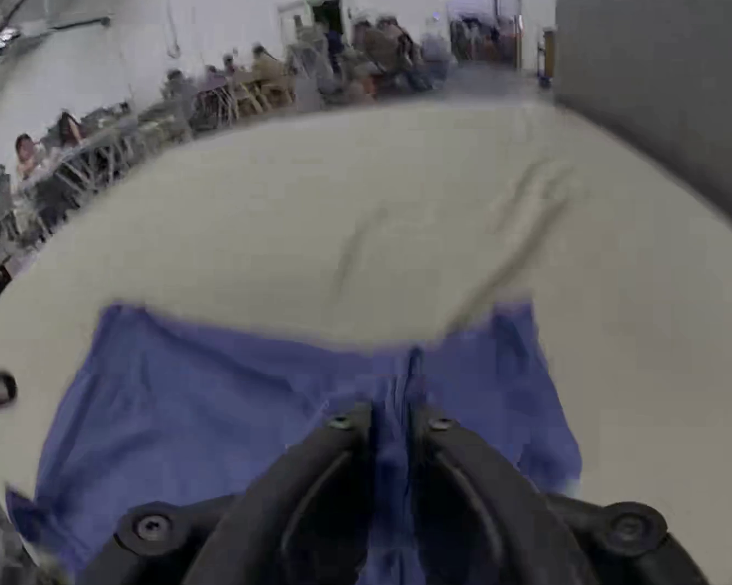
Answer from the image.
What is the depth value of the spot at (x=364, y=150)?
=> 67.6 cm
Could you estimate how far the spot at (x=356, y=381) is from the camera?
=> 25.0 cm
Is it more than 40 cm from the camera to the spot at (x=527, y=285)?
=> no
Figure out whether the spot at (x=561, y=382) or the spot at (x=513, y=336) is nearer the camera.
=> the spot at (x=561, y=382)
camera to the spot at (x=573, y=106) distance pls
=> 74.8 cm
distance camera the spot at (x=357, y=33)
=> 306.9 cm
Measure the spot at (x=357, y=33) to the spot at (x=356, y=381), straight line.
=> 440.1 cm
